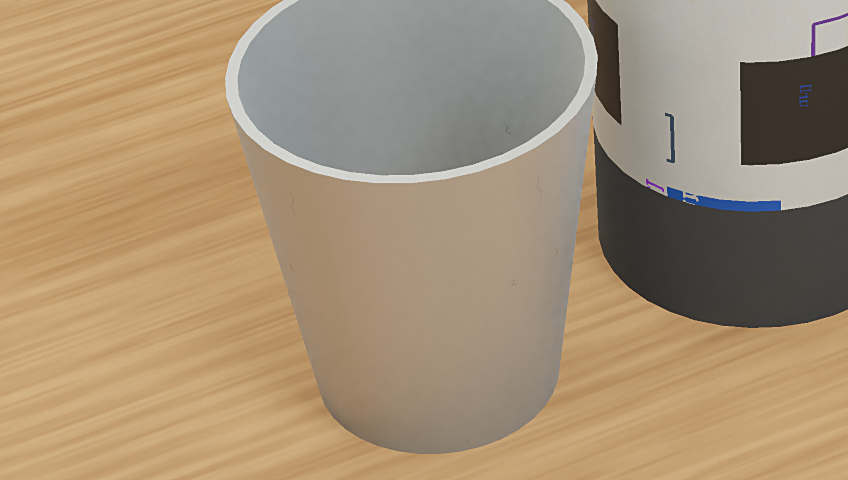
Is the spot at pixel (x=589, y=178) or the cup at pixel (x=428, y=255) the nearer one? Reply in plain English. Answer: The cup at pixel (x=428, y=255) sits closer.
Is the spot at pixel (x=299, y=177) nearer than 65 inches to the camera or not? True or false? Answer: True
Estimate how far from the lens the spot at pixel (x=746, y=131) is. Measure in inches. Reply in plain English. Answer: That's 31.5 inches.
